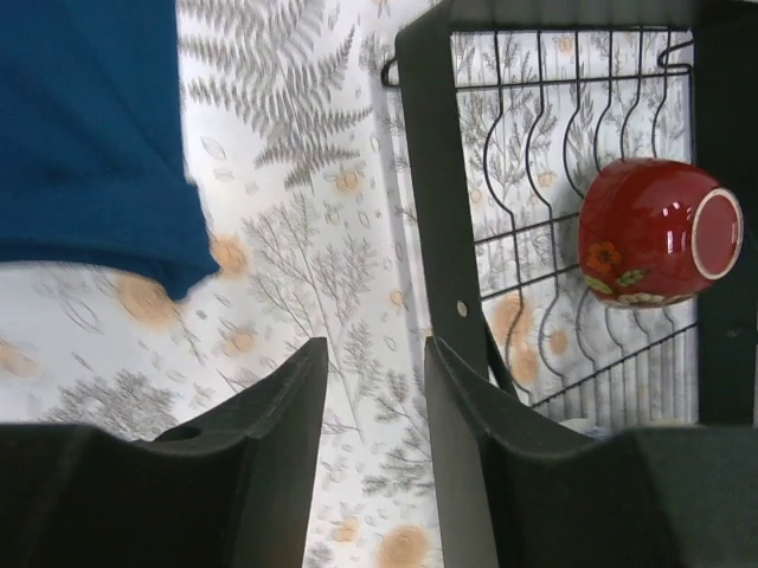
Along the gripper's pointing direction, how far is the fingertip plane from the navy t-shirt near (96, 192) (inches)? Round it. 3 inches.
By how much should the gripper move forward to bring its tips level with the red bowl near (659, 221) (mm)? 142 millimetres.
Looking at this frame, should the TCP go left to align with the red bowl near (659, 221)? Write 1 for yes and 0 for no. 0
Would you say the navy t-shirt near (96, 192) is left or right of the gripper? Left.
